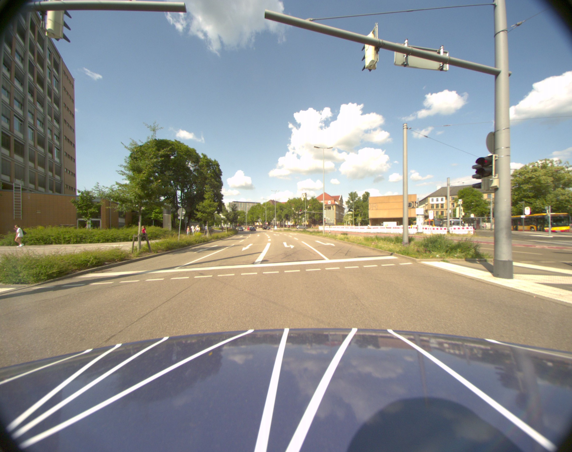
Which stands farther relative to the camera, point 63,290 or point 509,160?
point 63,290

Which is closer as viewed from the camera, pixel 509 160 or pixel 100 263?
pixel 509 160

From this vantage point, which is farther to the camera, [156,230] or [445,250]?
[156,230]

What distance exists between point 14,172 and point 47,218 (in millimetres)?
16374

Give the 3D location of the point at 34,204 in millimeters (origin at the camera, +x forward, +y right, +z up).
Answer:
(21227, -26683, 2490)

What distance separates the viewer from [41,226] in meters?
21.5

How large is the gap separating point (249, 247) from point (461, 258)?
12.6 meters

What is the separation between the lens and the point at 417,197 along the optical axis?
133 ft

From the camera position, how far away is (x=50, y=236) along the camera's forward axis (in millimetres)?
17074

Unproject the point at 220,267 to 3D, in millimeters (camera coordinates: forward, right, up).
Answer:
(8275, -2749, -1615)

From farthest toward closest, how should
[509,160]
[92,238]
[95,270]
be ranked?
[92,238] > [95,270] > [509,160]

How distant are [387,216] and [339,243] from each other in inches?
1261

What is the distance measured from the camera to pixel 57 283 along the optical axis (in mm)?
6425

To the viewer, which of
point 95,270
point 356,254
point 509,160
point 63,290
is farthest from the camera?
point 356,254

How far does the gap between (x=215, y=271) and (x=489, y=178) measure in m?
8.72

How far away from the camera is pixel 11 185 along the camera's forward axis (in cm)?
2831

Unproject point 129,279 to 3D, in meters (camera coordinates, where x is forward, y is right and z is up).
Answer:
(6.95, -5.44, -1.75)

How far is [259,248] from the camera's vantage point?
48.2 feet

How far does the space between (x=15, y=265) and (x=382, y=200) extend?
47.6m

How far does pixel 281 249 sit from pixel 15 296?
35.0 feet

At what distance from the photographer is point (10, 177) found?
2832 centimetres

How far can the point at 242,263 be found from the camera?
29.4ft

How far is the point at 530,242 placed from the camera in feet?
54.5
